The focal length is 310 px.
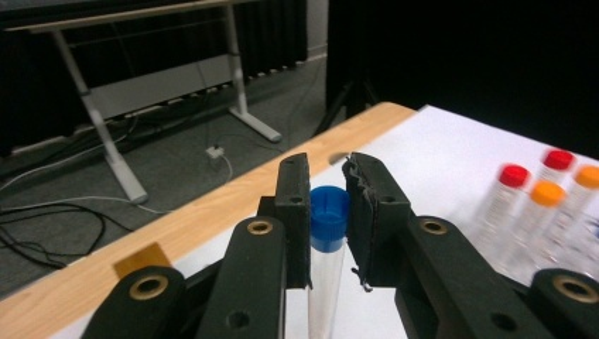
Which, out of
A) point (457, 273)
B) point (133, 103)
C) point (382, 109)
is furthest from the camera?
point (133, 103)

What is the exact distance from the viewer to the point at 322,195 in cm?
9.2

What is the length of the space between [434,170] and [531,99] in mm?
628

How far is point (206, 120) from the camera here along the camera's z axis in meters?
1.910

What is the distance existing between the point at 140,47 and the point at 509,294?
6.590 ft

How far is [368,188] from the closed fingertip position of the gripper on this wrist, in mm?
33

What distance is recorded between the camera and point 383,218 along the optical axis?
0.245 feet

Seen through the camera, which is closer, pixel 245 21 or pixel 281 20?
pixel 245 21

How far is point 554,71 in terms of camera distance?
0.784 meters

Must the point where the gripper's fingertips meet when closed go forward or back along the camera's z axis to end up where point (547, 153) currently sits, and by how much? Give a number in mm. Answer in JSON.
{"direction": "forward", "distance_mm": 155}

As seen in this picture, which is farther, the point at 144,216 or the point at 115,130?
the point at 115,130

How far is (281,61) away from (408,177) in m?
2.255

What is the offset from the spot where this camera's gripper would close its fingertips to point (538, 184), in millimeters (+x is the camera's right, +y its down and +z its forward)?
(181, 4, 129)

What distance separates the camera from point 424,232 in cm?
6.9

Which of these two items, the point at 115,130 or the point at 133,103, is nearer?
the point at 133,103

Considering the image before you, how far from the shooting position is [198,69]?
161.5 cm

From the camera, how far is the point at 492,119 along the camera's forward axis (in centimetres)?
97.2

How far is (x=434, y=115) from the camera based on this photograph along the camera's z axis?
593mm

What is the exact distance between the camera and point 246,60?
7.452 feet

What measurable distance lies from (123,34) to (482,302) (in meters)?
1.981

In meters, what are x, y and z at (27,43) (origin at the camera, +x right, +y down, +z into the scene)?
(-1.324, -0.619, 1.485)

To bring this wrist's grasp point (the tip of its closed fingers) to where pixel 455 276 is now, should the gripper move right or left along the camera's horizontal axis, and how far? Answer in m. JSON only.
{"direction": "right", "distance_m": 0.019}

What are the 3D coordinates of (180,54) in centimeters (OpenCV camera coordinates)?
(-72.5, -70.3, 185.4)

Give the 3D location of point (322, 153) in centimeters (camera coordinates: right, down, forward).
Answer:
(4.0, -2.9, 53.4)

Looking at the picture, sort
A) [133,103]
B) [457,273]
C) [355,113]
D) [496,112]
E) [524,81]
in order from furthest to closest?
1. [355,113]
2. [133,103]
3. [496,112]
4. [524,81]
5. [457,273]

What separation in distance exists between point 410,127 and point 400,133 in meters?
0.029

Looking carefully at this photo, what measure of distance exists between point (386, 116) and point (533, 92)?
20.47 inches
